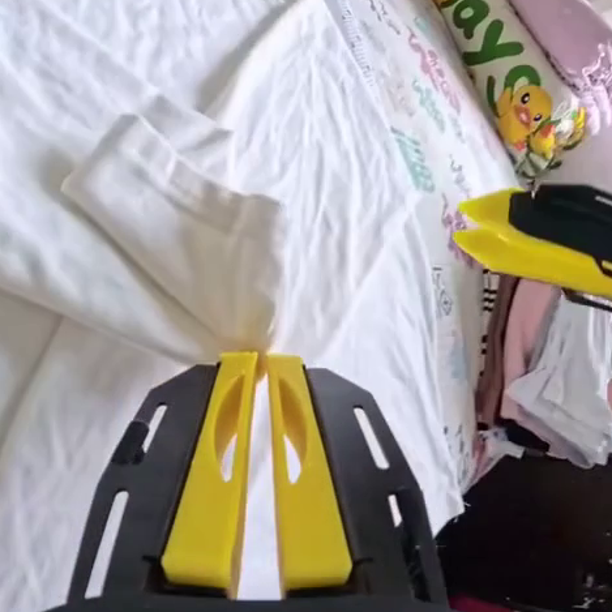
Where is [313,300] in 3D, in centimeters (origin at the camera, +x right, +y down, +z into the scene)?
(0.6, -0.4, 27.0)

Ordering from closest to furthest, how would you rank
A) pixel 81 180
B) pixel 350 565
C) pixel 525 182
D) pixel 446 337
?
pixel 350 565
pixel 81 180
pixel 446 337
pixel 525 182

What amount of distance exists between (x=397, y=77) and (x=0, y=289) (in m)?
0.673

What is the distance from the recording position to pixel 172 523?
0.203ft

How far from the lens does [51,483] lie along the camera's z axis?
138 millimetres

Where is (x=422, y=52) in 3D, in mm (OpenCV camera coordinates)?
(286, -604, 750)

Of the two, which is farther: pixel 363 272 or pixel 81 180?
pixel 363 272

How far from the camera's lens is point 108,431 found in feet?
0.542

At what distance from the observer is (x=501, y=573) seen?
979 millimetres

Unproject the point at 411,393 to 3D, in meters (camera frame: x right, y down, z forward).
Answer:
(0.109, 0.086, 0.358)

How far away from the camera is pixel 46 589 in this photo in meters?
0.118

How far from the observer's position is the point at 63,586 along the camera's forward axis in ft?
0.409

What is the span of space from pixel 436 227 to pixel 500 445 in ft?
1.366

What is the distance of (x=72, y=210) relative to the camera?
0.547 ft

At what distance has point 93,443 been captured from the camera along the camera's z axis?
0.158 metres

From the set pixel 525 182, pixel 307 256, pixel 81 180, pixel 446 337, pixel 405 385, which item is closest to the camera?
pixel 81 180

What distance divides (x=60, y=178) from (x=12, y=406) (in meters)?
0.121

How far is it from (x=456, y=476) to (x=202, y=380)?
51.3 centimetres

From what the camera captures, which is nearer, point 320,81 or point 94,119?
point 94,119

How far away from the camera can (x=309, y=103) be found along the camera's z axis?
0.348 meters

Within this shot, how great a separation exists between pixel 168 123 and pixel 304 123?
0.505ft

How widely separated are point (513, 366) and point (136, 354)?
60.4 centimetres
